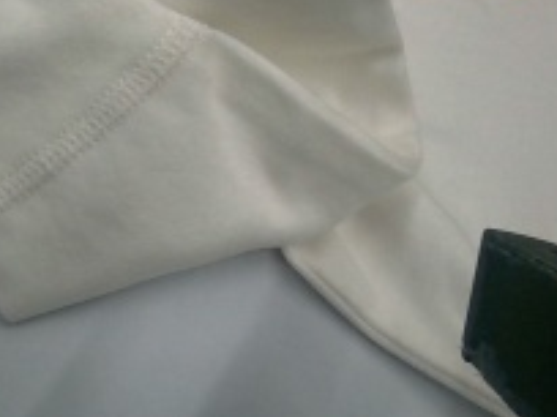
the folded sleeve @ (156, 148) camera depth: 132mm
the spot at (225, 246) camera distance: 143mm
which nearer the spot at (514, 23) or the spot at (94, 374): the spot at (94, 374)
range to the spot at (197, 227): 138mm
